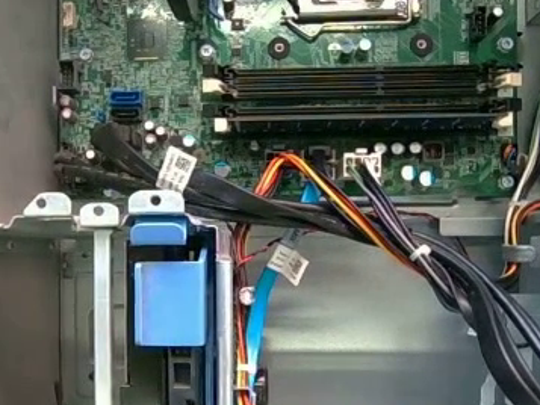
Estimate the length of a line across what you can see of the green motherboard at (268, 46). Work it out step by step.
Physical size ≈ 24.2 cm
Opposite edges: (61, 46), (516, 46)
Size in the image = 516 - 61 = 455 px
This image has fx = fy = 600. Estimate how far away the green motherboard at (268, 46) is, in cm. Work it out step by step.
Distance = focal length × physical size / size in the image = 600 × 24.2 / 455 = 31.9 cm
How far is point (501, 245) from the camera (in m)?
0.320
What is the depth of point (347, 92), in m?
0.310
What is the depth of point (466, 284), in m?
0.255
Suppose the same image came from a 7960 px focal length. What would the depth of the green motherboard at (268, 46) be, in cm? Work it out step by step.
Distance = focal length × physical size / size in the image = 7960 × 24.2 / 455 = 423.4 cm
